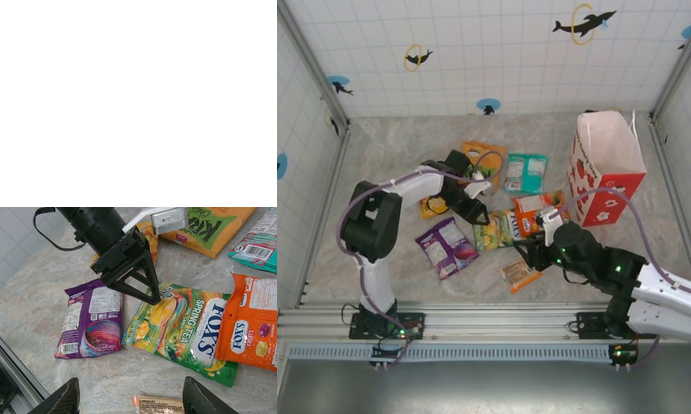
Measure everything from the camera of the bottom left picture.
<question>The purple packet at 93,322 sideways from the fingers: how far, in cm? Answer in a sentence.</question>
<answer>To be in line with the purple packet at 93,322, the fingertips should slide 6.6 cm left.</answer>
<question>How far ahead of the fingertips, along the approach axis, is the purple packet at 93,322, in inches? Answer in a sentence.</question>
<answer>Projected onto the approach axis, the distance from the fingertips to the purple packet at 93,322 comes to 8.7 in.</answer>
